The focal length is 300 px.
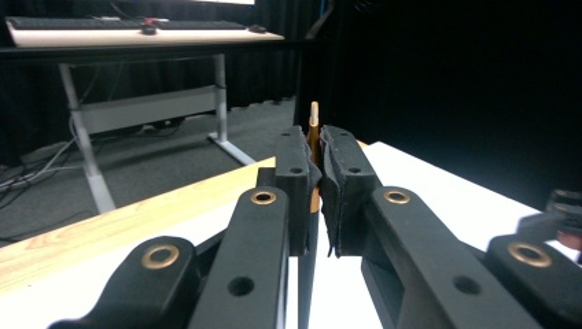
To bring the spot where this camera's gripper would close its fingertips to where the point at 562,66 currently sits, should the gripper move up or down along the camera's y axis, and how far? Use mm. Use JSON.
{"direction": "up", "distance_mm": 254}

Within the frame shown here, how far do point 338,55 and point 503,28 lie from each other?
677 mm

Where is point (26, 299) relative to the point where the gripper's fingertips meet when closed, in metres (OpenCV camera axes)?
(-0.255, 0.132, 0.172)

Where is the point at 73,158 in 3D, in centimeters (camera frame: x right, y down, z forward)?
(-126.5, -3.7, 171.8)

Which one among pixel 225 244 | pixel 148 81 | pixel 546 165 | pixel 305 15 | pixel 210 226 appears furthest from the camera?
pixel 305 15

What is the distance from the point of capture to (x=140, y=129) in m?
2.052

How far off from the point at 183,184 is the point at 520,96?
1.458m

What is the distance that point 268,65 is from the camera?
8.170 ft

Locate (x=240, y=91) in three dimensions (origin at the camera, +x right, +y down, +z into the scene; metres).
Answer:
(-0.409, -0.600, 2.426)

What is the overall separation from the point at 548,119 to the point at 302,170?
103.4 cm

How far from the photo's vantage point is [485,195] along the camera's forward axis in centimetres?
49.9

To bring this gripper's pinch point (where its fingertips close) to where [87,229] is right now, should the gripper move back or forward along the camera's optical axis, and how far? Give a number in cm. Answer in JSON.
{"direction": "forward", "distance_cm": 27.5}

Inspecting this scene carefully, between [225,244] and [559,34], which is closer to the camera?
[225,244]

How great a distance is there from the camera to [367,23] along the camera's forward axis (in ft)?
4.287

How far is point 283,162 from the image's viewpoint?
9.1cm

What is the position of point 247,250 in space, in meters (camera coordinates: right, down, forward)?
(-0.009, 0.017, 0.059)

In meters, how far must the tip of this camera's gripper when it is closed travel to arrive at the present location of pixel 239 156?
1.748

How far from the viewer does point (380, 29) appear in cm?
125.1

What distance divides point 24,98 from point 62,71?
0.541 meters

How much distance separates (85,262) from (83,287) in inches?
1.32

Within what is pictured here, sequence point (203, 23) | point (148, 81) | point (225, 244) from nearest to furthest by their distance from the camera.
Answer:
point (225, 244), point (203, 23), point (148, 81)

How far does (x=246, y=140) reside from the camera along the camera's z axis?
2084mm

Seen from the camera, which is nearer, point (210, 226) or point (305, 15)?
point (210, 226)

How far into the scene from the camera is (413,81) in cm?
116.4

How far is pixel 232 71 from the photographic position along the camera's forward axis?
90.07 inches

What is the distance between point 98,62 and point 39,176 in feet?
3.464

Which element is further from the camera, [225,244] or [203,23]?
[203,23]
